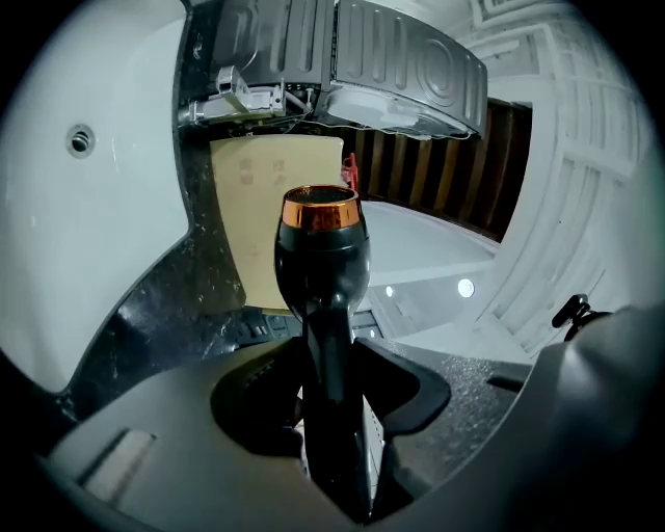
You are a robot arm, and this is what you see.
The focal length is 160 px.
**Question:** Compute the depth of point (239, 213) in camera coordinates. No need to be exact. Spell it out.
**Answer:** Thirteen inches

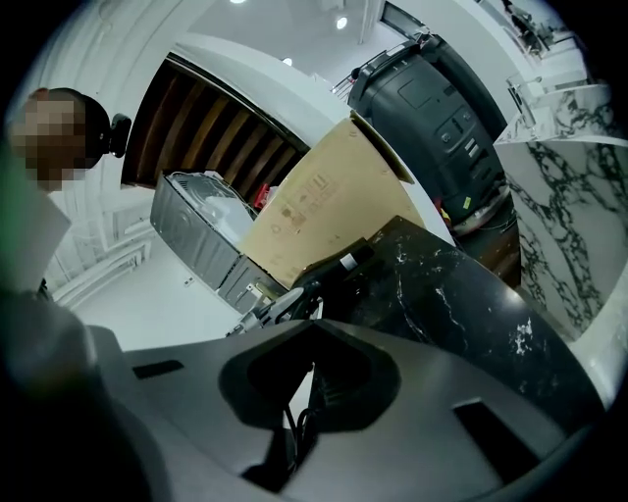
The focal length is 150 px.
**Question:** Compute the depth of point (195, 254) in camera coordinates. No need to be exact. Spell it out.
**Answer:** Thirty-five inches

